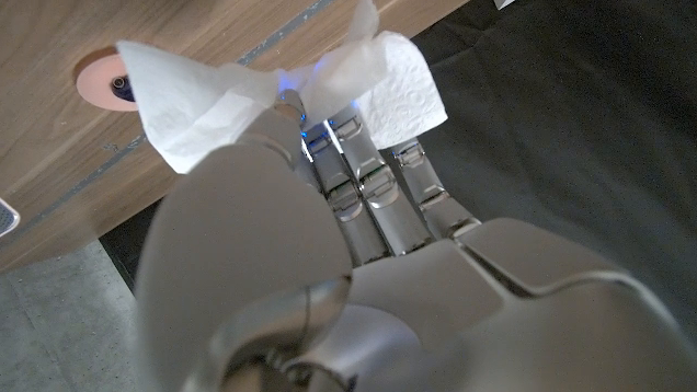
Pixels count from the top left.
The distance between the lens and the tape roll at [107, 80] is 241 mm.
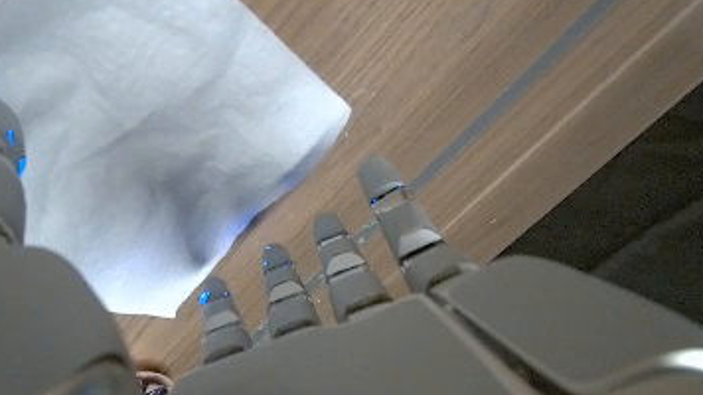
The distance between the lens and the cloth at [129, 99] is 137 mm.
